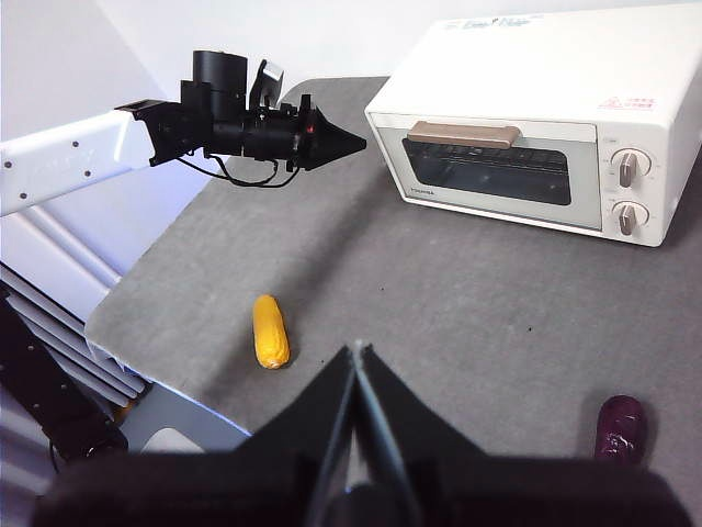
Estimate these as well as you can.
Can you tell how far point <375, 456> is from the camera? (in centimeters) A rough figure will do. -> 10
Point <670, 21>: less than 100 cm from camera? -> yes
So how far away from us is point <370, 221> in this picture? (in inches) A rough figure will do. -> 32
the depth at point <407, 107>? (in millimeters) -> 627
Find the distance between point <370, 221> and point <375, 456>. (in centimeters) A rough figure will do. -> 73
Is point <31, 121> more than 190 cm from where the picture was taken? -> no
